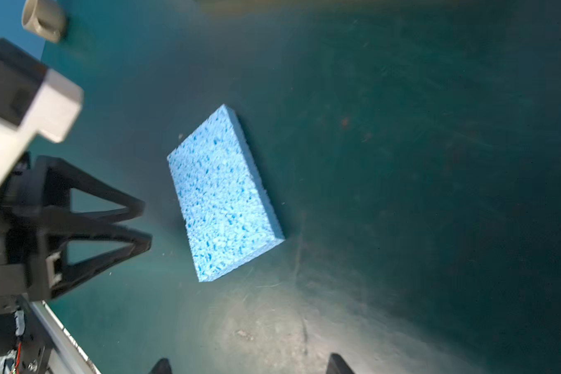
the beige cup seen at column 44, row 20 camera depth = 48 centimetres.
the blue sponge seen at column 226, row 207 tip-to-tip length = 12 centimetres.
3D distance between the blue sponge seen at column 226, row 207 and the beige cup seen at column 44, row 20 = 52 centimetres.
